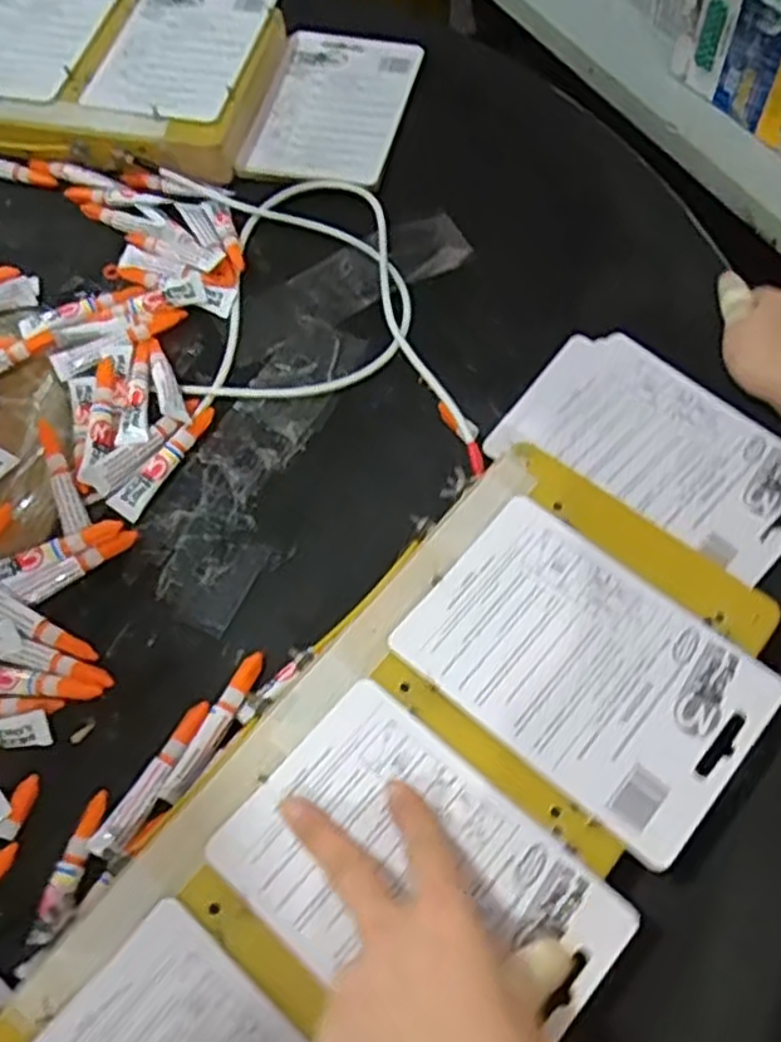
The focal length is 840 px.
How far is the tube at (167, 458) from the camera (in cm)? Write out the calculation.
Edges: (113, 511), (214, 410)
Physical span ~ 8.9 cm
Apparent span = sqrt((214 - 113)**2 + (511 - 410)**2) = 143 px
Distance = focal length * physical span / apparent span = 840 * 8.9 / 143 = 52.3 cm
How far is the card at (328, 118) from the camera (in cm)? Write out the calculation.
Edges: (236, 173), (423, 49)
Physical span ~ 17.8 cm
Apparent span = sqrt((423 - 236)**2 + (173 - 49)**2) = 224 px
Distance = focal length * physical span / apparent span = 840 * 17.8 / 224 = 66.8 cm
